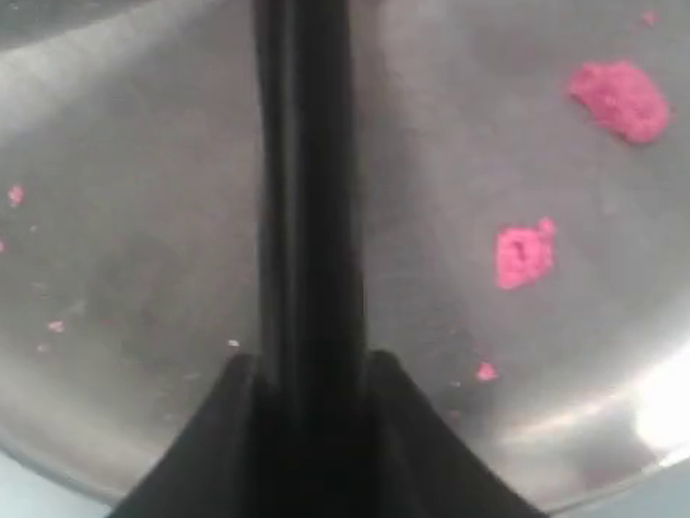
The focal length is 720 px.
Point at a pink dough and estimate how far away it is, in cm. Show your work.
Pixel: (621, 97)
Opposite edges: (586, 63), (658, 135)
Span in pixels = sqrt((658 - 586)**2 + (135 - 63)**2) = 102 px
Physical span ~ 2.0 cm
Distance from the camera = focal length * physical span / span in pixels = 720 * 2.0 / 102 = 14.1 cm
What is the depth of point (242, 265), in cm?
15.9
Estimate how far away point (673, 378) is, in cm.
15.0
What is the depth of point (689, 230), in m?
0.147
